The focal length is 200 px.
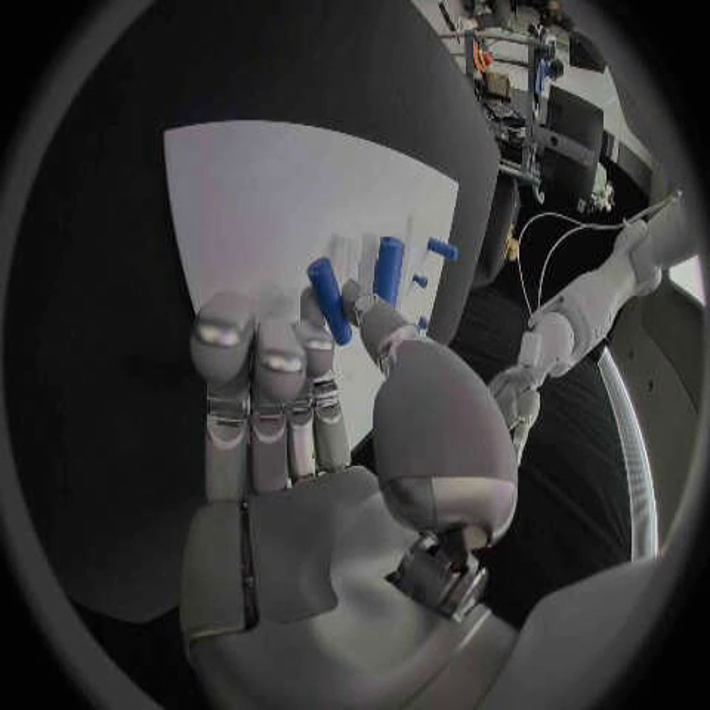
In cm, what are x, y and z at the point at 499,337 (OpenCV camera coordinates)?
(139.9, -11.9, 153.5)

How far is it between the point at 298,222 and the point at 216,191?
5.8cm

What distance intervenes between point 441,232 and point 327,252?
0.226 metres

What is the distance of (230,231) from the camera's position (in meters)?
0.096

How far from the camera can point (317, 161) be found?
113 mm

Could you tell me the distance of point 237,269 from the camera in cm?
10.9

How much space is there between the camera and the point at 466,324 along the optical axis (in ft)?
5.141

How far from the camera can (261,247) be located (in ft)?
0.375

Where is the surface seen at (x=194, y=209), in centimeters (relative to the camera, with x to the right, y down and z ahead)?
(-8.3, -6.3, 7.6)

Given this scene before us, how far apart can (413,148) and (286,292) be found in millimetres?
188

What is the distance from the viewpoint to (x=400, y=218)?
0.635 ft

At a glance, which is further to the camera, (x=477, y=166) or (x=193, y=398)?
(x=477, y=166)

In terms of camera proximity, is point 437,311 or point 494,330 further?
point 494,330

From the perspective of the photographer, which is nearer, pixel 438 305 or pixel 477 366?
pixel 438 305

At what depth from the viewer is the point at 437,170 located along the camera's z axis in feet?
0.706

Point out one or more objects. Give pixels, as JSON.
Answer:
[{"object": "small blue peg", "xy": [330, 301]}]

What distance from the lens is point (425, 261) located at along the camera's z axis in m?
0.269

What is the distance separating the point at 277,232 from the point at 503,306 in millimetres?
2718
